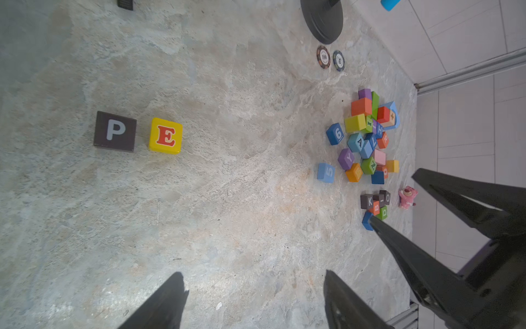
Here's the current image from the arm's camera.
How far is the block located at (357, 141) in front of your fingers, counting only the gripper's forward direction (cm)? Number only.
31.6

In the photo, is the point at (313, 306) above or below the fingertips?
below

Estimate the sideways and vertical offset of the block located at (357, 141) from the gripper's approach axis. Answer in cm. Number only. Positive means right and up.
[21.8, -3.5]

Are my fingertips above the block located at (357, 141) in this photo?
no

